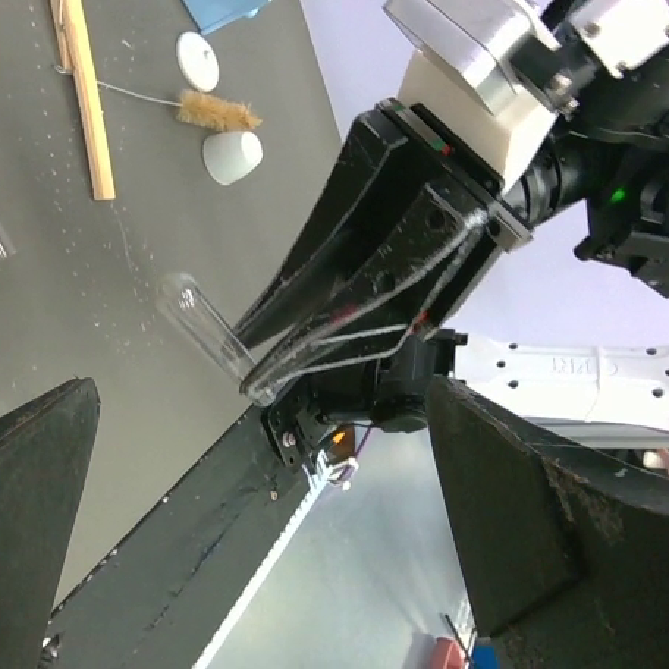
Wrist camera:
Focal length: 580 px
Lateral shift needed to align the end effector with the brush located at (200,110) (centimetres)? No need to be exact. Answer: 5 centimetres left
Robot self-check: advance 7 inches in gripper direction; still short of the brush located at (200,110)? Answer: yep
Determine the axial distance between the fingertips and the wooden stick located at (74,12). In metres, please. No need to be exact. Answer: 0.31 metres
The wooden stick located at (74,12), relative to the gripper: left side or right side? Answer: left
